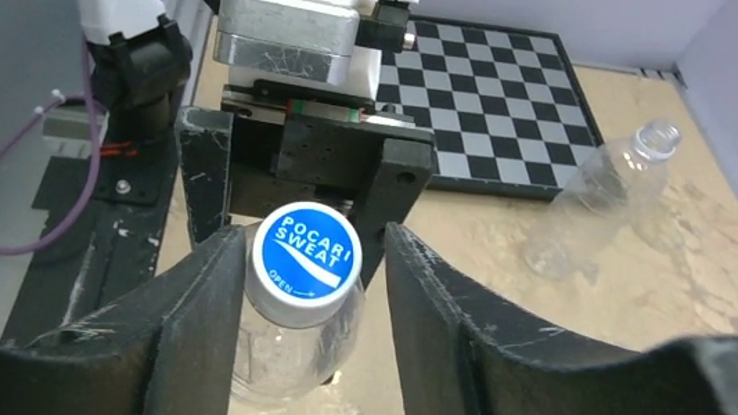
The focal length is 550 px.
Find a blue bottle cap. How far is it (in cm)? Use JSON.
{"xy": [306, 245], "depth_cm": 14.0}
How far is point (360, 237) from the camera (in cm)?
23.4
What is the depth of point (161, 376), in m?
0.067
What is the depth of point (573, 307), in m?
0.557
